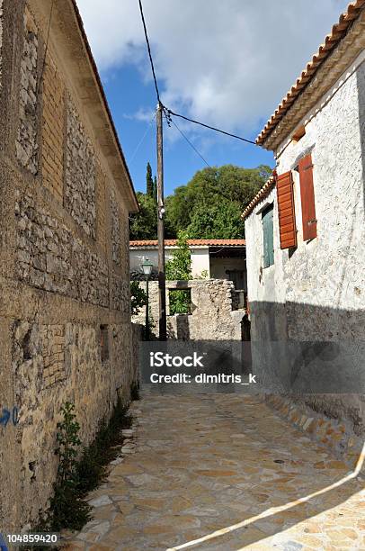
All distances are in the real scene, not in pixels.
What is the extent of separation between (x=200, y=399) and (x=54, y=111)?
847 cm

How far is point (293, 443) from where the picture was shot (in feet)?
22.2

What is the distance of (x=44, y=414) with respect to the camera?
382cm

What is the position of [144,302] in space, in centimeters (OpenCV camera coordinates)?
(-133, 96, 1577)

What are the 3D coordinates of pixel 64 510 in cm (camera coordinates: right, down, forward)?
(-105, 209, 401)

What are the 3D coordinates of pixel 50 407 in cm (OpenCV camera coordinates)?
(-117, 117, 402)

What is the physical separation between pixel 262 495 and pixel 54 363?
255 centimetres

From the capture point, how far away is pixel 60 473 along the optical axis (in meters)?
4.24

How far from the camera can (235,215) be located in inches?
1166

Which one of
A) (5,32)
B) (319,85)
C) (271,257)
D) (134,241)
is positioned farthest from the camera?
(134,241)

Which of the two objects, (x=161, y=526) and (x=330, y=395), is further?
(x=330, y=395)

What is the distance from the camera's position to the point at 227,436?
7.34m

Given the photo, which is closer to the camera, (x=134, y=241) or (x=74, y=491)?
(x=74, y=491)

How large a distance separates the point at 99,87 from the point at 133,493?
4859 millimetres

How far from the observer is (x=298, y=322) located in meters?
7.83

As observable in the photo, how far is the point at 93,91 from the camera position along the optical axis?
19.2 ft

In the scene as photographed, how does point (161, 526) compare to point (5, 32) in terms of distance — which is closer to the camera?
point (5, 32)

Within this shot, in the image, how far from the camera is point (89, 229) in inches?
251

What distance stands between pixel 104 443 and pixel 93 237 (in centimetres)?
294

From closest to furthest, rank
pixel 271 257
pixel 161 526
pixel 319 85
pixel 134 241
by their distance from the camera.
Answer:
pixel 161 526, pixel 319 85, pixel 271 257, pixel 134 241

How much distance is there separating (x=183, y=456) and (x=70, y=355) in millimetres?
2390

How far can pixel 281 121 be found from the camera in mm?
7648

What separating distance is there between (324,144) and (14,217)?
15.9 ft
